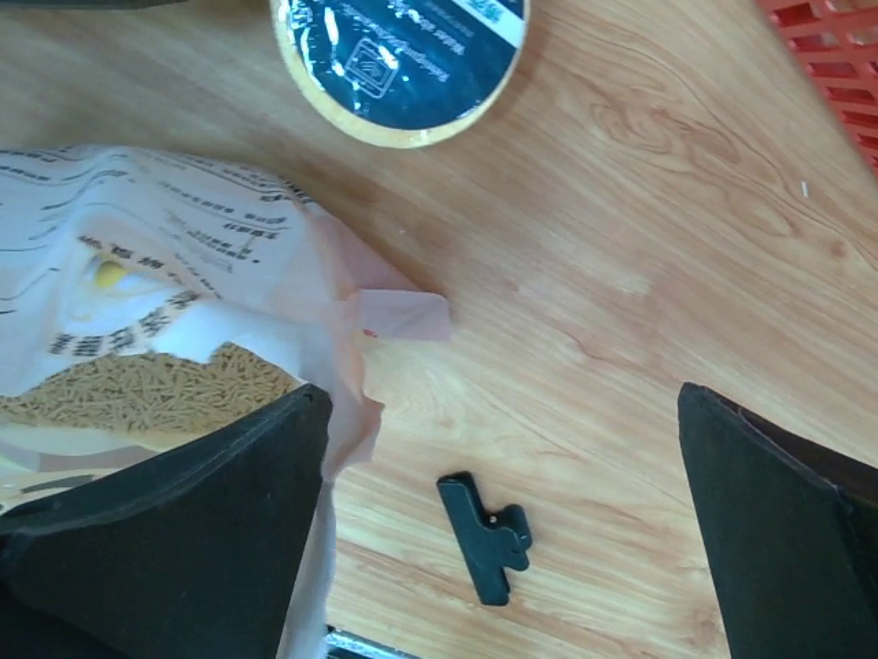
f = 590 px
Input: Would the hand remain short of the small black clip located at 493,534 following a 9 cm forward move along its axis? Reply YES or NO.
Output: NO
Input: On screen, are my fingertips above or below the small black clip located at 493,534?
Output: above
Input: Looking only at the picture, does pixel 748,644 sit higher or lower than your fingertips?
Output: lower
